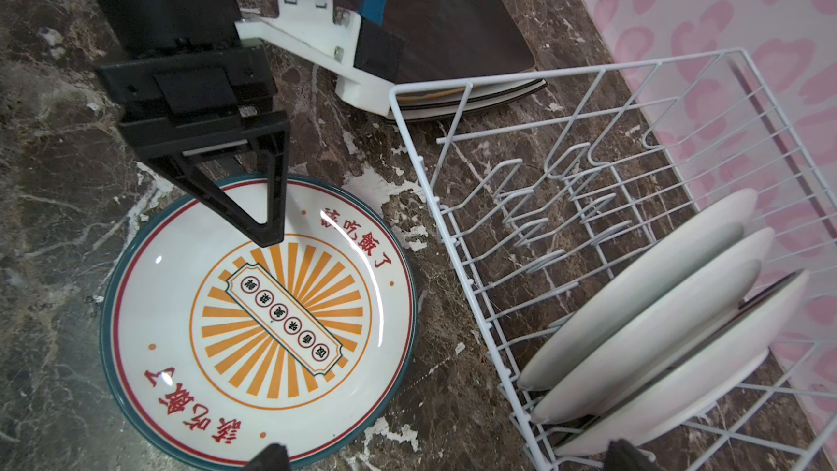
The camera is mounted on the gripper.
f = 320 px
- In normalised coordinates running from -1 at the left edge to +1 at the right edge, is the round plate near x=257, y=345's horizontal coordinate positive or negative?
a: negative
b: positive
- a: negative
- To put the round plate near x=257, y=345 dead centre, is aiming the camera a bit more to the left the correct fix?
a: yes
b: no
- a: yes
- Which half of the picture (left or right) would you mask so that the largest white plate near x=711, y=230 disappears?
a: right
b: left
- a: right
